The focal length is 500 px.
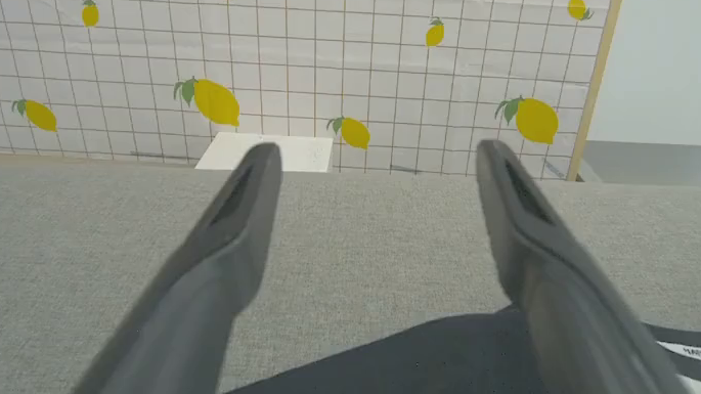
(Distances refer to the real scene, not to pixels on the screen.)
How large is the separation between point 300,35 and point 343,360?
2.235 ft

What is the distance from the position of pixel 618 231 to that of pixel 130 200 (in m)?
0.363

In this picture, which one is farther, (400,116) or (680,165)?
(680,165)

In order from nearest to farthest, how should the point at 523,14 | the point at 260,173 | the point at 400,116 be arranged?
the point at 260,173 → the point at 523,14 → the point at 400,116

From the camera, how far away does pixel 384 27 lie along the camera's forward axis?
82.2 centimetres

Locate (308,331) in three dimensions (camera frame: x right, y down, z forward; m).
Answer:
(-0.023, 0.070, 0.281)

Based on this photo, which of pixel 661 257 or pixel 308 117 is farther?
pixel 308 117

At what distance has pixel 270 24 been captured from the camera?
827 millimetres

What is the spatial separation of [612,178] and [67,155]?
117.8 centimetres

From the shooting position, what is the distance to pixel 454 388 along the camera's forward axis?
0.247m

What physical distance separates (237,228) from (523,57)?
0.853m

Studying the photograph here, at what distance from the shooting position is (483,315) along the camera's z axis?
27.9 cm

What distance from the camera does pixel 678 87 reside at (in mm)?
1024

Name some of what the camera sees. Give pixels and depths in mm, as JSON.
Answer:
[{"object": "lemon-tiled wall", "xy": [279, 8], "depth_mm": 812}]

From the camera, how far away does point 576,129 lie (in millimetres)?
908

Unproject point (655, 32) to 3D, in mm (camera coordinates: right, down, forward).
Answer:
(614, -330, 961)

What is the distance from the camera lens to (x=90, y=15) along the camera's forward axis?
0.829 m

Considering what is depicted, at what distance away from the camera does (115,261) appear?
1.064 feet
